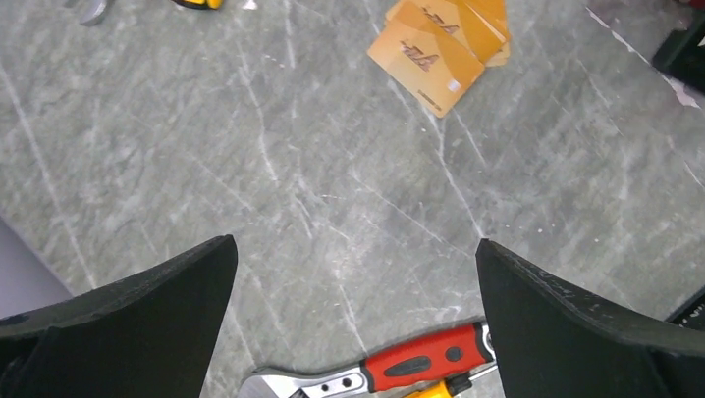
The camera is separated from the surface at (691, 7) by 30.7 cm.
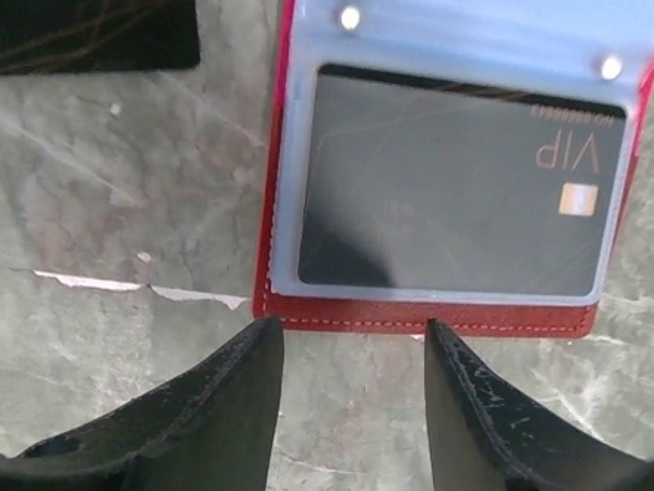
The camera is separated from the surface at (311, 199) by 15.7 cm.
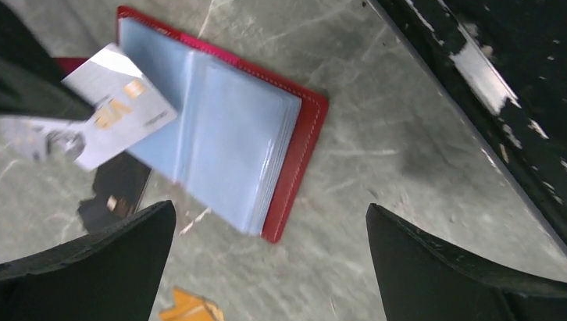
The camera is separated from the surface at (384, 147) by 16.7 cm.
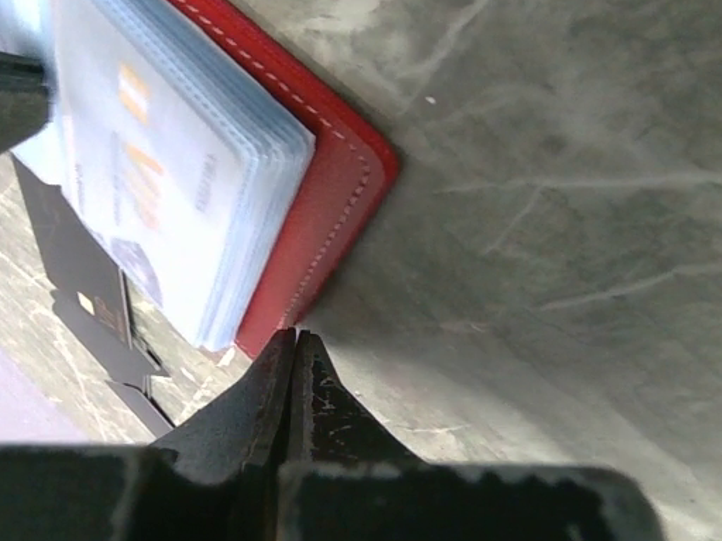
The camera is separated from the surface at (126, 89) by 11.0 cm.
